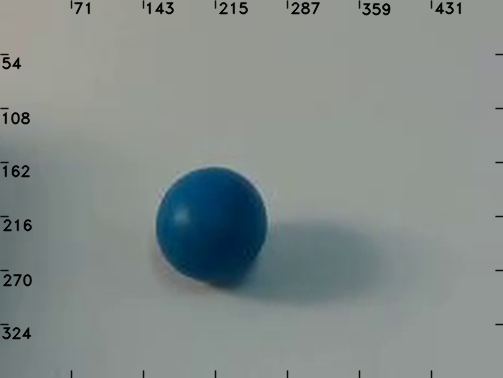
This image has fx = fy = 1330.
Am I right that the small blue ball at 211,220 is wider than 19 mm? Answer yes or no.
yes

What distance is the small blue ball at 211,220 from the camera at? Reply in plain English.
In this image, the depth of the small blue ball at 211,220 is roughly 502 mm.

